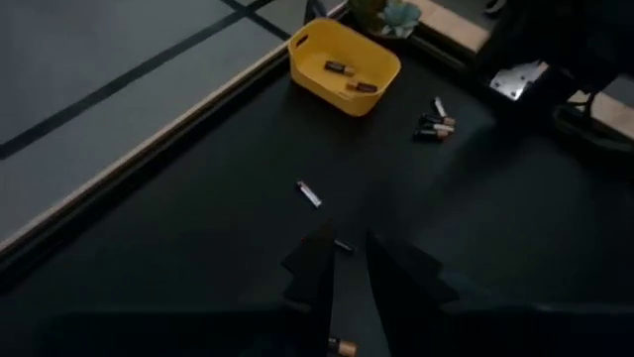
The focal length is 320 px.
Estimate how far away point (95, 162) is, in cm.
128.2
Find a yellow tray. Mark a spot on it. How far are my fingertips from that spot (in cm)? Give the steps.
Where the fingertips would meet: pixel (348, 237), depth ≈ 11.0 cm
Yellow tray: pixel (324, 43), depth ≈ 50.9 cm
Forward = object depth − fingertip depth = 50.9 − 11.0 = 39.9 cm
Right of the fingertips ≈ -0.2 cm
Down from the fingertips ≈ -23.9 cm
Distance = √(forward² + right² + down²) = √(39.9² + (-0.2)² + (-23.9)²) = 46.5 cm
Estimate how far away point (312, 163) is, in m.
0.432
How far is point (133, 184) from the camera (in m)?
0.381
